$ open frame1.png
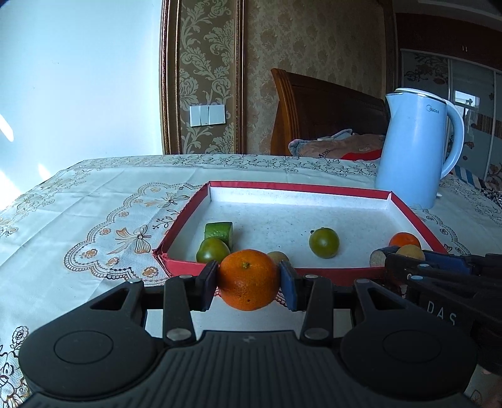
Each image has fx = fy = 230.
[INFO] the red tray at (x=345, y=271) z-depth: 0.193 meters
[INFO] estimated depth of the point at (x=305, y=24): 1.162 meters
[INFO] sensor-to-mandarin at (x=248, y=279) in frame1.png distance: 0.133 meters
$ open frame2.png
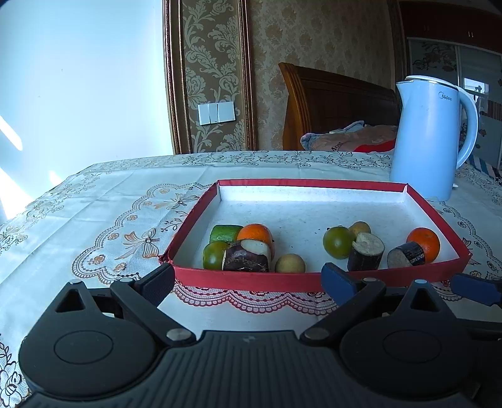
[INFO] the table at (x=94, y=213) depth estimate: 0.357 meters
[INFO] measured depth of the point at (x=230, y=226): 0.249 meters
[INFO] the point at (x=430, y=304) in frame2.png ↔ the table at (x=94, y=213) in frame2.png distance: 0.455 meters
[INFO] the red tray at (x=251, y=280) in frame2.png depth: 0.191 meters
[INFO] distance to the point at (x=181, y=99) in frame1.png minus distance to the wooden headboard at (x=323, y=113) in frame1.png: -0.525 meters
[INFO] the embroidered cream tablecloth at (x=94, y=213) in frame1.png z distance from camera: 0.337 meters
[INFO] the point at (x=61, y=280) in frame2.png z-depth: 0.208 meters
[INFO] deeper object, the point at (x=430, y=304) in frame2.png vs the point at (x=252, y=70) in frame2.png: the point at (x=252, y=70) in frame2.png
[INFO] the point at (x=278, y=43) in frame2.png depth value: 1.057 meters
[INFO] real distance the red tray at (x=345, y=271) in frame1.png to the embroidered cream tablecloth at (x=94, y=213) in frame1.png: 0.380 meters
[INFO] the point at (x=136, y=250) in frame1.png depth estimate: 0.262 meters
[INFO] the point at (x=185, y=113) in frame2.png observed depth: 0.870 meters
